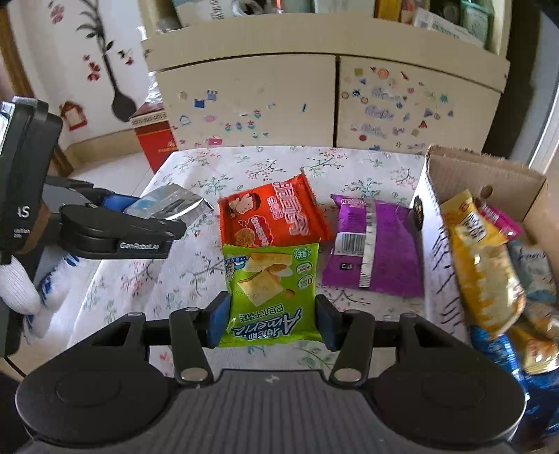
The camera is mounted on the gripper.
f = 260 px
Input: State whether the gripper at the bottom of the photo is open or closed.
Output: The gripper is open, with its jaws apart.
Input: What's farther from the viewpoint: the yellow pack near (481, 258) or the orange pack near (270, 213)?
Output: the orange pack
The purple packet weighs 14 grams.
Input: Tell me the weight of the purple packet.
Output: The purple packet weighs 14 grams.
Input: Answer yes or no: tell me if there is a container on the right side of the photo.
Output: Yes, there is a container on the right side.
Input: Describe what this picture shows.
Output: A black gripper reaches over a floral-patterned table with green, red and purple packets on it, with a container of more packets on the right and another black gripper on the left.
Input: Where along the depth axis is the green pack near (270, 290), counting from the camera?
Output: 0.145 metres
